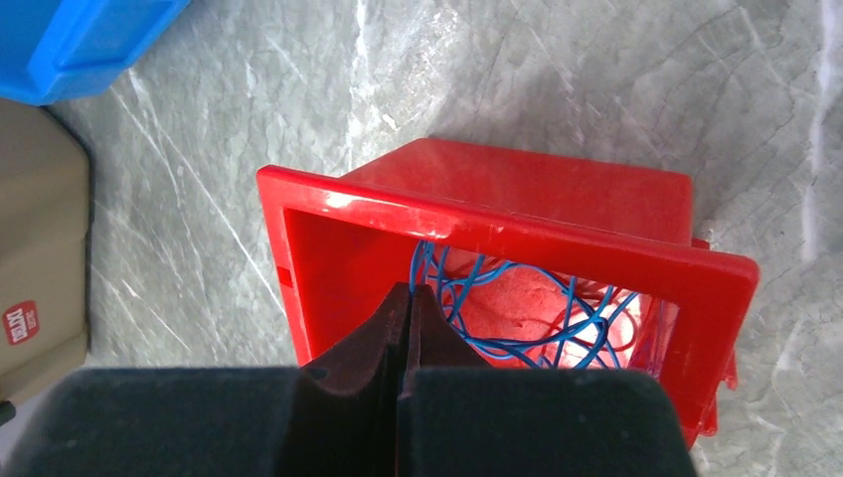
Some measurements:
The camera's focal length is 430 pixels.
Facing the same way as the lens, would the tan case at (x=42, y=156) be off to your left or right?
Answer:
left
Ignoring the half of the frame that the part of the tan case at (x=42, y=156) is in, which half remains to look at, right or left?
Answer:
right
